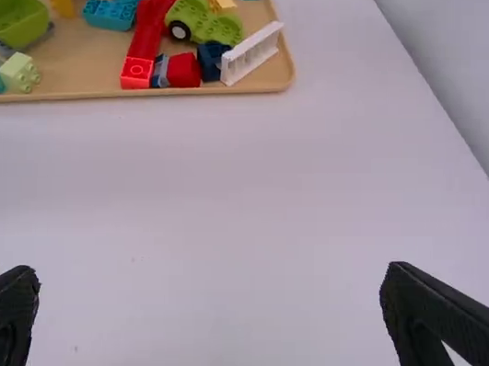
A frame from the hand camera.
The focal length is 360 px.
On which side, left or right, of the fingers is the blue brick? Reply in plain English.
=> I'm going with left.
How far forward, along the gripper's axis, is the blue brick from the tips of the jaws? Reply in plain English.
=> Roughly 407 millimetres ahead of the tips.
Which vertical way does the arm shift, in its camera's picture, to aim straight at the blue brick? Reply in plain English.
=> It has to go up to point at the blue brick.
